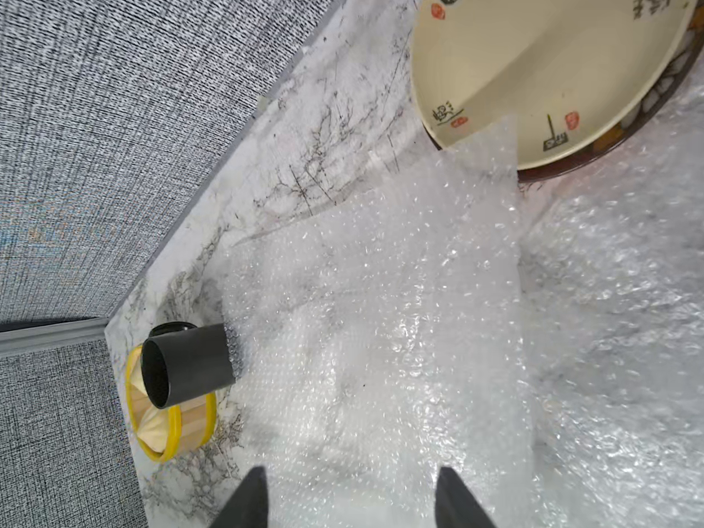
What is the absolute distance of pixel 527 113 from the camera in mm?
237

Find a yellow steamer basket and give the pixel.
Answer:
(173,424)

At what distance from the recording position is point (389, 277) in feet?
1.073

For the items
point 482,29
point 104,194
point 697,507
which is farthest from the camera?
point 104,194

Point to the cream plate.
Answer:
(555, 48)

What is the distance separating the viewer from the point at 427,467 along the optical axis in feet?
1.018

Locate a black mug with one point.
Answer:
(191, 371)

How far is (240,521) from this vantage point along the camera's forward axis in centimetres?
7.3

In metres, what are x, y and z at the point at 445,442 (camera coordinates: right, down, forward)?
(0.076, 0.135, 0.298)

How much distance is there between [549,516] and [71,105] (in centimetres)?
55.5

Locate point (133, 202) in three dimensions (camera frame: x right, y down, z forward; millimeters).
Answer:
(-327, -85, 562)

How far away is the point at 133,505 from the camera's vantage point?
2.566ft

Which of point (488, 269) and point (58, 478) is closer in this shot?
point (488, 269)

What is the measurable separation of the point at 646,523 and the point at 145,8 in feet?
1.699

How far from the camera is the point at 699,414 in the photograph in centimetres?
19.8

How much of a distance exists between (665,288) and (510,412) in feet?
0.394

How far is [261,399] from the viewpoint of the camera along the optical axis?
1.509ft

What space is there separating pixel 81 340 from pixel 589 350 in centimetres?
98.1

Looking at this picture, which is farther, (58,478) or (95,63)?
(58,478)

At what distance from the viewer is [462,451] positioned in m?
0.288
